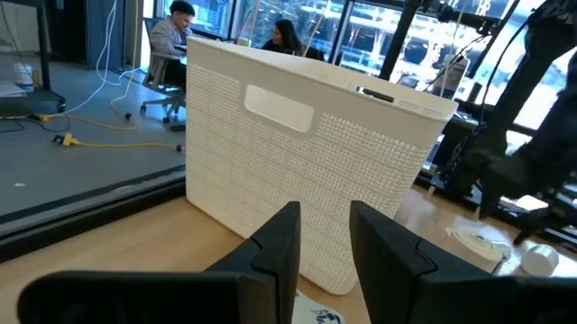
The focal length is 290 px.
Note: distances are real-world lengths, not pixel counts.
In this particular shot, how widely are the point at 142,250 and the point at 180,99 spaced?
292.8 centimetres

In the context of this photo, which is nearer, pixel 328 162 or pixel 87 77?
pixel 328 162

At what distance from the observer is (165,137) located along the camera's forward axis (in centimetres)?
272.5

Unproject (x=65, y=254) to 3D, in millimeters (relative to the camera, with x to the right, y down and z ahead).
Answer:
(-217, 86, 278)

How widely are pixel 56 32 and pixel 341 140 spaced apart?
4660 mm

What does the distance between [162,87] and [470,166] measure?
3010mm

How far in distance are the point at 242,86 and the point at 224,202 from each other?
14.6 centimetres

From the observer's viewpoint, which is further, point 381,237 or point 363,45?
point 363,45

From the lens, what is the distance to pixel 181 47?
2837 millimetres

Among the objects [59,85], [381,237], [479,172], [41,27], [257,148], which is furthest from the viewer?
[59,85]

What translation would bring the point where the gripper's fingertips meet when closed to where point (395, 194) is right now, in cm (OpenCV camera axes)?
(7.0, 0.4, 11.5)

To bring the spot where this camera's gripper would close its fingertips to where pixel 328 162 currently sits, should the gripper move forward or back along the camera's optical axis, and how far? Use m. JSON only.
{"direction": "forward", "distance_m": 0.139}

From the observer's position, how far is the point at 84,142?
2.265 meters

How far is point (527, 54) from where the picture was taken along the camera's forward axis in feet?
1.786

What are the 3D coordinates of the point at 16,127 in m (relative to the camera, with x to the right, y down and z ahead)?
(-2.138, -0.291, 2.251)

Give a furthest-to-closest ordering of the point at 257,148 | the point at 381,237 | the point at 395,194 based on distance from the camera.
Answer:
the point at 257,148 > the point at 395,194 > the point at 381,237

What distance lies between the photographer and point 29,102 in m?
2.370

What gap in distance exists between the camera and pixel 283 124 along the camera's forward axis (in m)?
0.260

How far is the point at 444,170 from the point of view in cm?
79.1

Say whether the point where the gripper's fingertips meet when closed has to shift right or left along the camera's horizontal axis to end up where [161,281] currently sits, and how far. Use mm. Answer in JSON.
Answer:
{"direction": "left", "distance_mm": 26}

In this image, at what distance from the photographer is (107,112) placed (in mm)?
2860

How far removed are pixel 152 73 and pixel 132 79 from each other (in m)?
1.218

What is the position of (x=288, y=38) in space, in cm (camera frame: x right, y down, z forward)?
(-2.9, -117.6, 270.2)

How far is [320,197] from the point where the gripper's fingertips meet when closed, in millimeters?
159

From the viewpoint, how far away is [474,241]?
0.990ft

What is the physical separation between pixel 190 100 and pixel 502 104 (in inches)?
23.78
